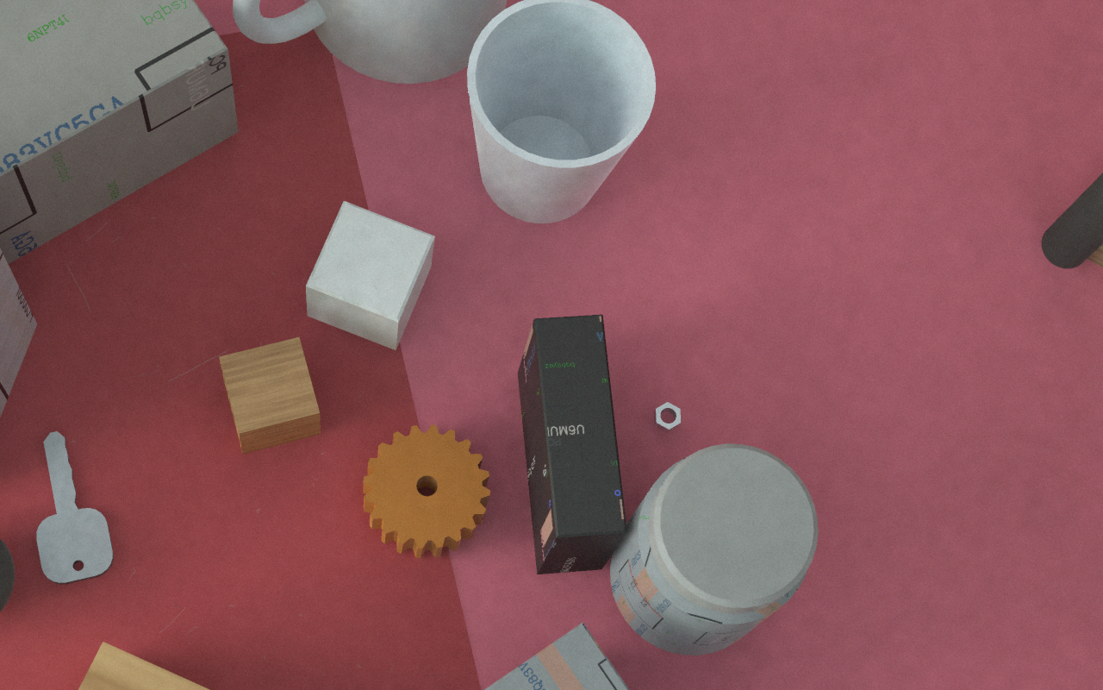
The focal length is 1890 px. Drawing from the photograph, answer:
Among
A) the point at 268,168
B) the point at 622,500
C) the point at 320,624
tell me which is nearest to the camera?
the point at 622,500

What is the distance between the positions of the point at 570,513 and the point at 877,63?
0.262 metres

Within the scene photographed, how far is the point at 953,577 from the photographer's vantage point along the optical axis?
2.396 ft

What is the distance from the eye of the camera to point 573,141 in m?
0.765

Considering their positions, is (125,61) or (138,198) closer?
(125,61)

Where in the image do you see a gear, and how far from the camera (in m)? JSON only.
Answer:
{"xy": [435, 473], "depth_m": 0.702}

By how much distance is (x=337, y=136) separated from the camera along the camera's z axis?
0.759 m

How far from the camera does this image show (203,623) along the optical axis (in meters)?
0.695

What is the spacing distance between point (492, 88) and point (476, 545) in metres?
0.175

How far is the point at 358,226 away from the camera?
2.325 feet

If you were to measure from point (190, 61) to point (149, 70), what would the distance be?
0.049 ft

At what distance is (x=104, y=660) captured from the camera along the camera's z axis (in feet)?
2.117

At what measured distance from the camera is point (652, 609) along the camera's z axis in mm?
661

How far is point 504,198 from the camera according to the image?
73.9 centimetres

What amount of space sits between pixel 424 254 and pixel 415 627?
0.139 meters

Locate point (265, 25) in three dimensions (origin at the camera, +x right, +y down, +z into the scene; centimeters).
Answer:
(-10.9, -12.2, 72.3)

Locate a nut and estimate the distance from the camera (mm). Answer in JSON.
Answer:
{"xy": [673, 411], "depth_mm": 735}

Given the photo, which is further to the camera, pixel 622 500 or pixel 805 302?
pixel 805 302

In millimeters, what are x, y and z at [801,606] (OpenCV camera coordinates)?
(96, 100, 720)
